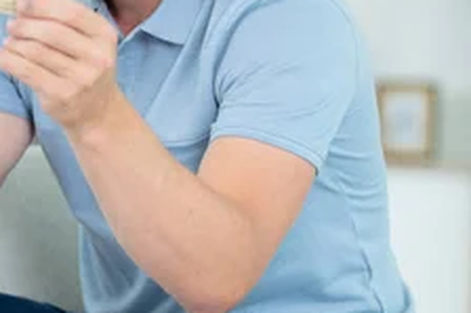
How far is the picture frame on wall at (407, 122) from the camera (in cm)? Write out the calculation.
Edges: (408, 80), (408, 165)
Actual span ≈ 24.8 cm
Span in the image = 165 - 80 = 85 px
Focal length ≈ 3060 px
Distance from the camera = focal length · actual span / span in the image = 3060 · 24.8 / 85 = 892.8 cm
